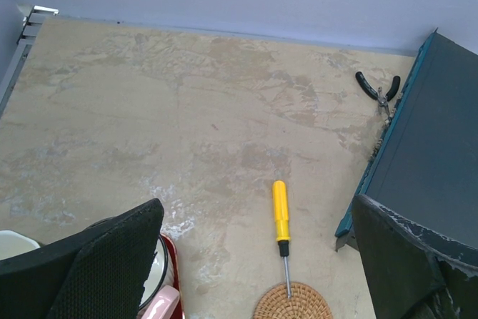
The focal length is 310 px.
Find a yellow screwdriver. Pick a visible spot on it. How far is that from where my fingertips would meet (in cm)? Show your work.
Where the fingertips would meet: at (259, 202), depth ≈ 14.8 cm
Yellow screwdriver: at (280, 194), depth ≈ 41.1 cm
Forward = object depth − fingertip depth = 41.1 − 14.8 = 26.3 cm
Right of the fingertips ≈ 1.5 cm
Down from the fingertips ≈ 3.4 cm
Straight-line distance = √(forward² + right² + down²) = √(26.3² + 1.5² + 3.4²) = 26.6 cm
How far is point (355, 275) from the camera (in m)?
0.395
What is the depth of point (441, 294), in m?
0.072
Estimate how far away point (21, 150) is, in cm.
39.3
